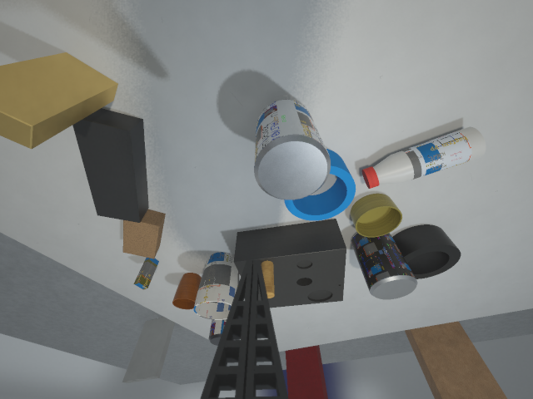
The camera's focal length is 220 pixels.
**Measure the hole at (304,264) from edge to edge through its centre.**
about 2.7cm

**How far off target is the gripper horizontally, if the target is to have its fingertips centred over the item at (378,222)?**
about 24.8cm

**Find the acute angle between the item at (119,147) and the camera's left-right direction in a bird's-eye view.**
about 74 degrees

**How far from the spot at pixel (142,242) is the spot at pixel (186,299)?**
about 20.0cm

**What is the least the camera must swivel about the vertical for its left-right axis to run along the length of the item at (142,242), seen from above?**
about 67 degrees

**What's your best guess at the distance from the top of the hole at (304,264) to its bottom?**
about 0.4cm

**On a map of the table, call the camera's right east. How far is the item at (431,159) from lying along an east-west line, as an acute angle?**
about 25 degrees

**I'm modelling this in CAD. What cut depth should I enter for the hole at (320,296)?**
about 0.5cm

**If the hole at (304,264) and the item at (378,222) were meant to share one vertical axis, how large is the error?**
about 13.8cm

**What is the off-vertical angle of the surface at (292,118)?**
about 0 degrees

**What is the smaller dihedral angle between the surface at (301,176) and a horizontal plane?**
about 0 degrees

